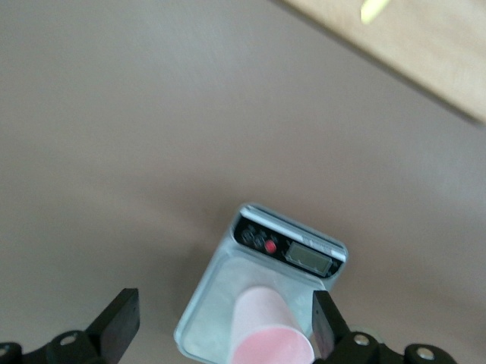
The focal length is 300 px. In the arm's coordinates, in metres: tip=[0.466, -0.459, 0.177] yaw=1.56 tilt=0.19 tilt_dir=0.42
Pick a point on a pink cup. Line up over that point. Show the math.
Pink cup: pixel (267, 337)
Spot straight below the gripper: (223, 197)
Gap right in the picture ≈ 0.032 m
Gap up in the picture ≈ -0.079 m
Picture right, in the arm's axes = (cos(yaw), sin(yaw)) = (cos(1.56), sin(1.56)) = (0.011, 1.000)
Picture up, in the arm's axes = (-sin(yaw), cos(yaw)) = (-1.000, 0.011)
Move = gap right × picture right + gap up × picture up = 0.032 × (0.011, 1.000) + (-0.079) × (-1.000, 0.011) = (0.079, 0.031) m
Target = tip + move = (0.466, -0.459) + (0.079, 0.031) = (0.545, -0.428) m
Length of the move = √(0.079² + 0.031²) = 0.085 m
Lined up before moving (within 0.02 m)? 0.085 ≥ 0.02, so no
